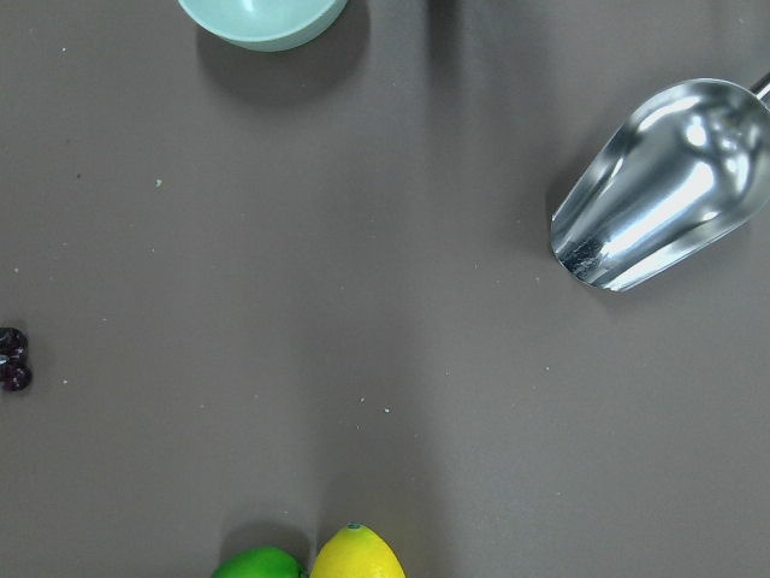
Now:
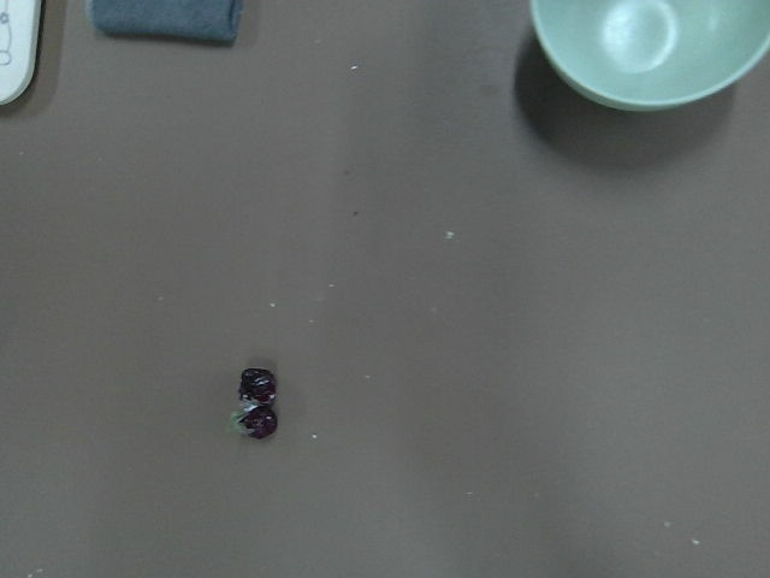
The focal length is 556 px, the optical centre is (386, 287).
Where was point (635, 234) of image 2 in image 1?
[307, 159]
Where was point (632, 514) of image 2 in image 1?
[335, 399]
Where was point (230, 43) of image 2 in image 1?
out of view
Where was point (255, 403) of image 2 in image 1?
[4, 359]
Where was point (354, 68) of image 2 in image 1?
[64, 49]
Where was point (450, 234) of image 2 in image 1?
[159, 181]
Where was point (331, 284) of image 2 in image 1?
[64, 242]
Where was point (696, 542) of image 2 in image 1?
[388, 413]
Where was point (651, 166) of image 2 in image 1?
[312, 101]
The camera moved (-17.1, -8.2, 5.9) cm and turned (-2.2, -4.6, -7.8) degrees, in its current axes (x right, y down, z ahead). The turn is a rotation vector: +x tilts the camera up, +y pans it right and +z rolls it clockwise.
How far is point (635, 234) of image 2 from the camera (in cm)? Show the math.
In image 1: (307, 159)
Lens distortion: small
With the camera's turn undone = (307, 159) rotated by (2.2, 4.6, 7.8) degrees = (371, 131)
Disparity in x = 371 - 635 = -264 px
Pixels from centre = 371 - 386 = -15 px
Depth = (focal length * move right - pixels from centre * move ahead) / disparity = (556 * (-17.1) - (-15) * 5.9) / (-264) = (-9507.6 - (-88.5)) / (-264) = -9419.1 / (-264) = 35.7 cm
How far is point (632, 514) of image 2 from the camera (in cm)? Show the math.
In image 1: (335, 399)
Lens distortion: small
With the camera's turn undone = (335, 399) rotated by (2.2, 4.6, 7.8) degrees = (367, 372)
Disparity in x = 367 - 632 = -265 px
Pixels from centre = 367 - 386 = -19 px
Depth = (focal length * move right - pixels from centre * move ahead) / disparity = (556 * (-17.1) - (-19) * 5.9) / (-265) = (-9507.6 - (-112.1)) / (-265) = -9395.5 / (-265) = 35.5 cm
